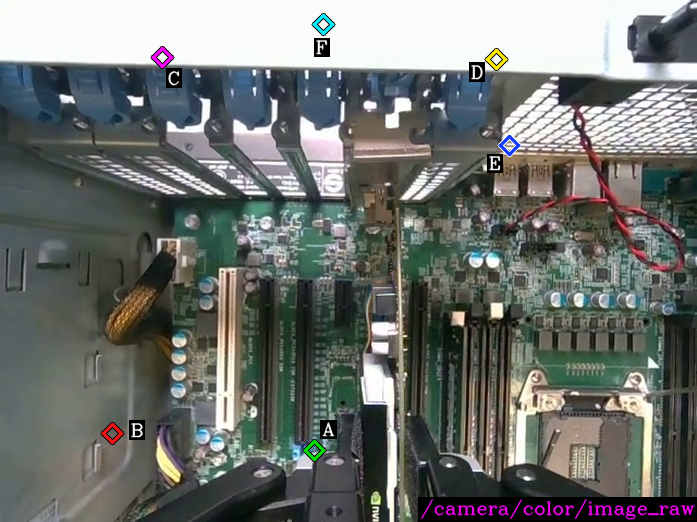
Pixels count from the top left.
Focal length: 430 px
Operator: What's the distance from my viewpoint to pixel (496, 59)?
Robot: 8.7 cm
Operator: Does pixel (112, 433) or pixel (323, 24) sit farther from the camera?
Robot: Pixel (112, 433)
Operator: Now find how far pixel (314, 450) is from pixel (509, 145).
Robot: 18.7 cm
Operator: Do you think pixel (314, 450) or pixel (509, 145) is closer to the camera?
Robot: Pixel (509, 145)
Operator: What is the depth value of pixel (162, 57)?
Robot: 8.6 cm
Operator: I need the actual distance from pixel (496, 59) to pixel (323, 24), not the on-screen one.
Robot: 3.6 cm
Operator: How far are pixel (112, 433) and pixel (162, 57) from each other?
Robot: 17.5 cm
